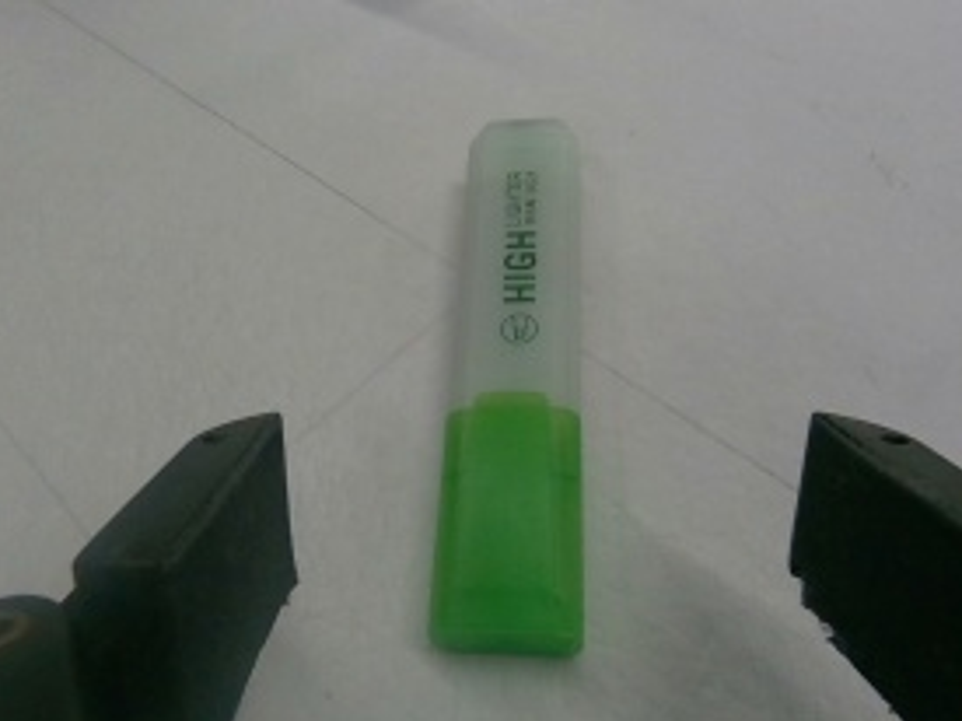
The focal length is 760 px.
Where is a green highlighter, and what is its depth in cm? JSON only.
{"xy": [508, 551], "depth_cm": 11.7}
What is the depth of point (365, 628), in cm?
12.8
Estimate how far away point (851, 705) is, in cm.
11.5
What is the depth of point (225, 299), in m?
0.172
